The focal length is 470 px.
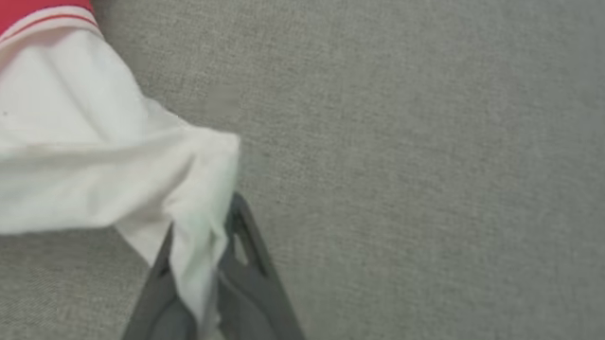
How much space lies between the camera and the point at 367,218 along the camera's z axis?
201 millimetres

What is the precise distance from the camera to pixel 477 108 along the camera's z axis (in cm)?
24.4

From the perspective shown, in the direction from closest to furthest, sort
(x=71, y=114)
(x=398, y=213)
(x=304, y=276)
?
(x=71, y=114) → (x=304, y=276) → (x=398, y=213)

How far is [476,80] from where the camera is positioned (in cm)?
25.4

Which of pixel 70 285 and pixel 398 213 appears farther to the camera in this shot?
pixel 398 213

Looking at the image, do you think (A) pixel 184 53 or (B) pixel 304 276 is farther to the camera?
(A) pixel 184 53

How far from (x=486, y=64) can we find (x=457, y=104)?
0.035 m

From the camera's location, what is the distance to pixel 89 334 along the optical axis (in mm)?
154

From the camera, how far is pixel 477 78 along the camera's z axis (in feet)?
0.835

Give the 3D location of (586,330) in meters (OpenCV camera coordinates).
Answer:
(0.111, 0.064, 0.204)

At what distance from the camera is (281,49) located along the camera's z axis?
0.758 ft

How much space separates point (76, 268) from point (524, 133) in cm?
21.3

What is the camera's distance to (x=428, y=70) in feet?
0.813

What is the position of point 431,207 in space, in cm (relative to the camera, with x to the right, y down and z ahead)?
(5.3, 1.6, 21.0)

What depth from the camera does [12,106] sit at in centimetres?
14.3

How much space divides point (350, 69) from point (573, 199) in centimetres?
11.6

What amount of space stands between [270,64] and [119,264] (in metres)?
0.118

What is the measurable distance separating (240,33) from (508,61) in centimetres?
14.2

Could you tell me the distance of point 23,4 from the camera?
0.195 metres

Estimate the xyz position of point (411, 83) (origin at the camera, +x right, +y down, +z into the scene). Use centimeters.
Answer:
(5.2, -4.2, 24.1)

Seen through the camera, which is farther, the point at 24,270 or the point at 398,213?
the point at 398,213

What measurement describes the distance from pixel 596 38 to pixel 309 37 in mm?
173

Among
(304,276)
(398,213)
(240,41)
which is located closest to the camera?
(304,276)
